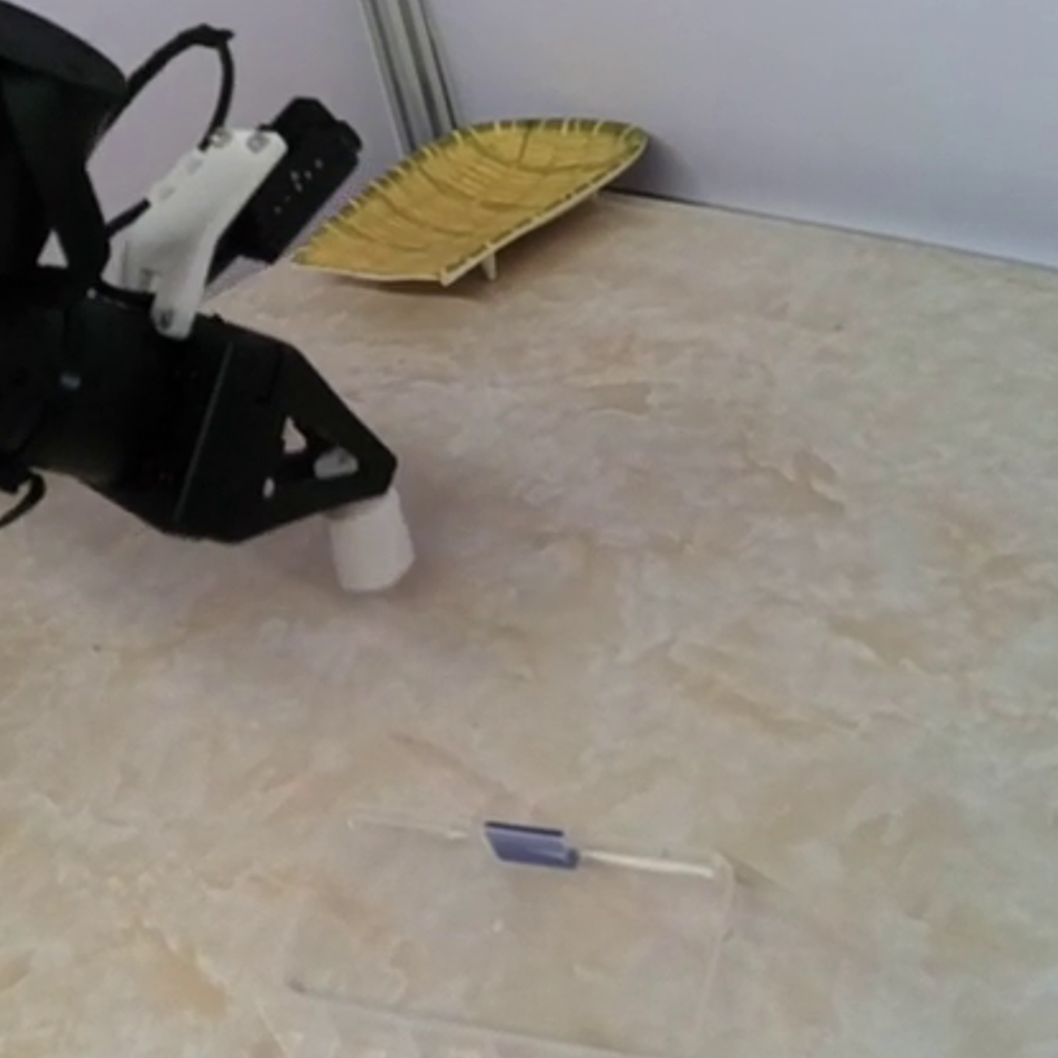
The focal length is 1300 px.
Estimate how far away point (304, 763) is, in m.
0.460
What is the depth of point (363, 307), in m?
0.757
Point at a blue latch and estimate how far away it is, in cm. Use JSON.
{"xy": [516, 842], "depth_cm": 39.0}
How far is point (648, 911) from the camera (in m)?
0.367
